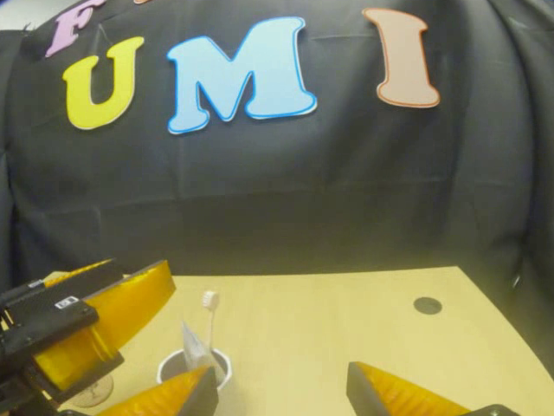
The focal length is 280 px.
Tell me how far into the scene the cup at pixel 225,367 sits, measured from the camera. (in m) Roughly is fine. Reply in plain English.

The cup at pixel 225,367 sits 0.22 m from the camera.

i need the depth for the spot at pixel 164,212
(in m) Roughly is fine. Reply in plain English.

Seen from the camera, the spot at pixel 164,212 lies at a depth of 0.65 m.

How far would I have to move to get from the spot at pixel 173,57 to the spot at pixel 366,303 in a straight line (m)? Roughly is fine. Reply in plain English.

The spot at pixel 173,57 and the spot at pixel 366,303 are 0.75 m apart.

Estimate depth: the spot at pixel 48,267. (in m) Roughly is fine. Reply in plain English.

The distance between the lens and the spot at pixel 48,267 is 0.76 m.

